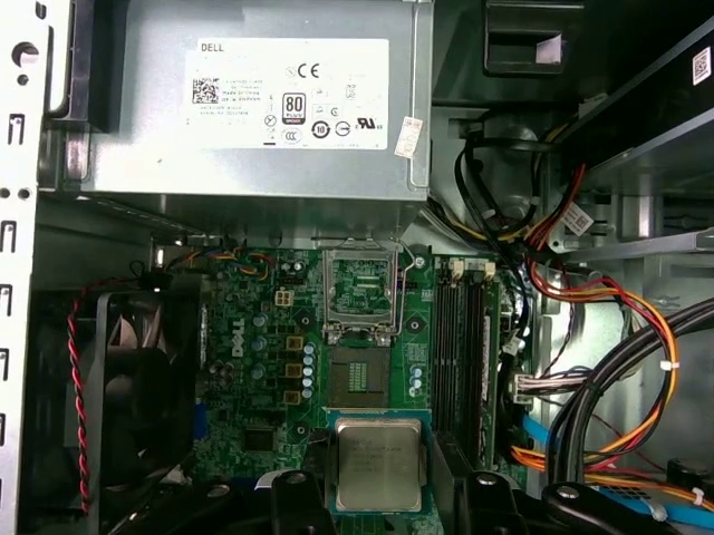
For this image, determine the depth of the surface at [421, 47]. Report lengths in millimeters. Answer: around 166 mm
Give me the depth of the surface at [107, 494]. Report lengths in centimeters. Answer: around 17.0 cm
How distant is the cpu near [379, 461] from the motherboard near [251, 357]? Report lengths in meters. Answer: around 0.173 m
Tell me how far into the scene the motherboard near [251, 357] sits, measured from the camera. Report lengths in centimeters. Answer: around 30.5 cm
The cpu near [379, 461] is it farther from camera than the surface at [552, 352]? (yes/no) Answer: no
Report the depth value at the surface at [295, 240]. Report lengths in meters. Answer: around 0.313 m
